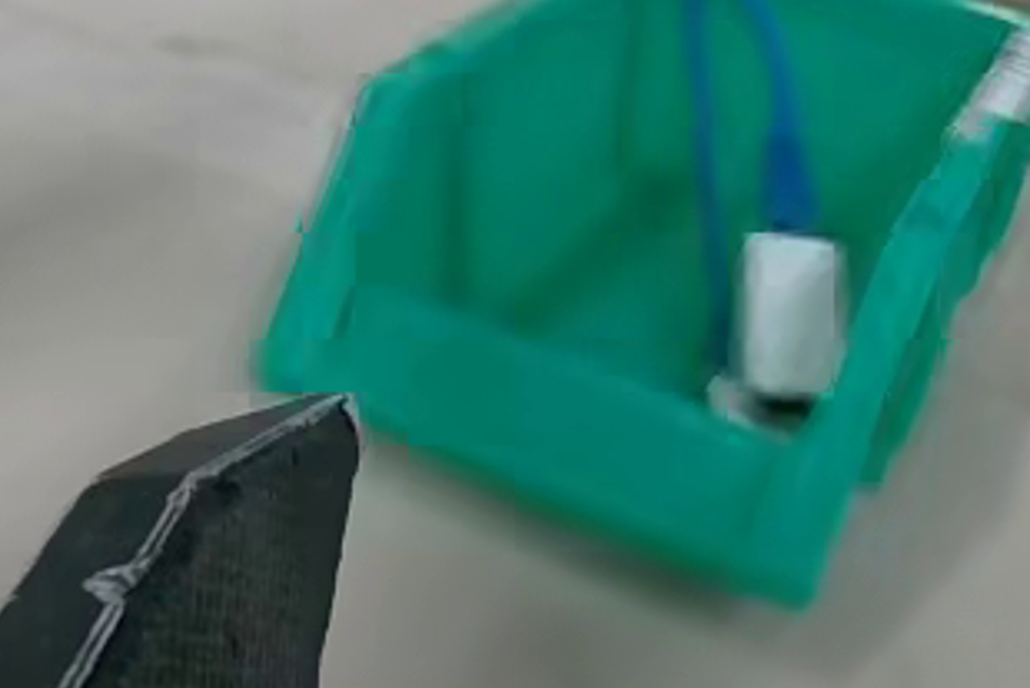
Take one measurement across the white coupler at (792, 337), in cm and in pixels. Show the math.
Real size ≈ 3.4 cm
Edge pixels: (792, 237), (792, 403)
Size in the image = 403 - 237 = 166 px
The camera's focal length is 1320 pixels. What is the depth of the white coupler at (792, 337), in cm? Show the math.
Depth = focal length · real size / size in the image = 1320 · 3.4 / 166 = 27.0 cm
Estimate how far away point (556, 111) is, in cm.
29.6
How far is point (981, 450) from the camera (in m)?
0.302
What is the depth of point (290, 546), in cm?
8.7
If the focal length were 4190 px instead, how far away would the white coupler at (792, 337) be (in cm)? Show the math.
Depth = focal length · real size / size in the image = 4190 · 3.4 / 166 = 85.8 cm
